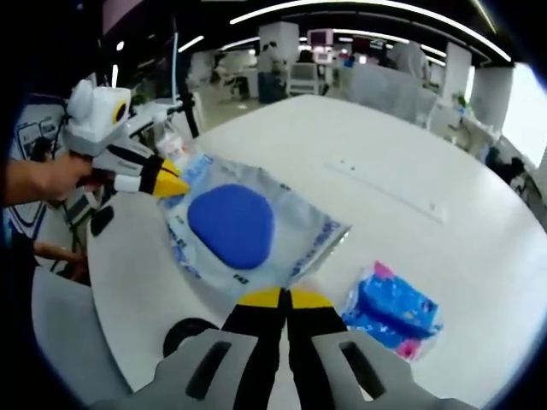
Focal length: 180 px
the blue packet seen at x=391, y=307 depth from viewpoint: 153 mm.
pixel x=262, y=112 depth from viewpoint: 667 mm.
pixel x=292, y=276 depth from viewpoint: 131 mm.
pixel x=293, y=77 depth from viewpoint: 2256 mm.
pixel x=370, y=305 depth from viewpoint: 162 mm.
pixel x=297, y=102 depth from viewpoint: 745 mm.
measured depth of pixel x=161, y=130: 277 mm.
